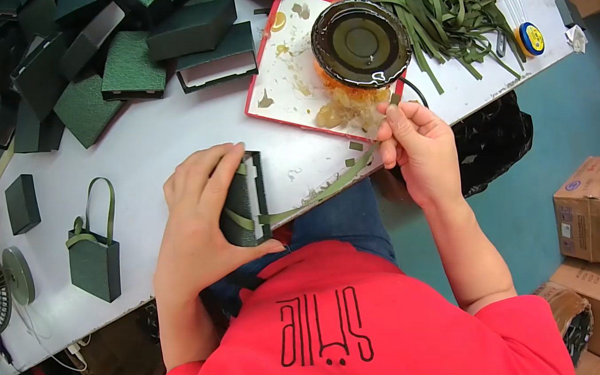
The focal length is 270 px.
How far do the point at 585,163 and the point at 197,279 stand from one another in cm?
213.2

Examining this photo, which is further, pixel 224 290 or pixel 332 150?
pixel 224 290

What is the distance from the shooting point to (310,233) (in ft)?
1.679

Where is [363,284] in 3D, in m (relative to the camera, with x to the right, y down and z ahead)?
(0.064, 0.102, 0.266)

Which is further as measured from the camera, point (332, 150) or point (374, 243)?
point (374, 243)

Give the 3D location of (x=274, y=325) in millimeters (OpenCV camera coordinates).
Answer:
(-29, 135, 244)

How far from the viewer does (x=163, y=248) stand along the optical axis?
9.86 inches

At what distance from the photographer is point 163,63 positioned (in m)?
0.304

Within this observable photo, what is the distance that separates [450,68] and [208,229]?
40.8 centimetres

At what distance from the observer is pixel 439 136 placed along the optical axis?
0.820 ft

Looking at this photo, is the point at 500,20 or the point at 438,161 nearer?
the point at 438,161

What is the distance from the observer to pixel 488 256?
0.883 feet

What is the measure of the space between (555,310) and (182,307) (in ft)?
4.987

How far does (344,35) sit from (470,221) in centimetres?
25.7

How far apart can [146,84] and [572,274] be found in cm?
210.3

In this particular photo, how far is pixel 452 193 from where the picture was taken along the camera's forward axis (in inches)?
9.78

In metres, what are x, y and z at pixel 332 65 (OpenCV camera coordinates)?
(0.031, -0.131, 0.270)

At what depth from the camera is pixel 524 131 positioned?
0.669 meters

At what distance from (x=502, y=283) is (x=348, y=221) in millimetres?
294

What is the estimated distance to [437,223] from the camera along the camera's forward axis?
0.279m

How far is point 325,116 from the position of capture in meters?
0.331
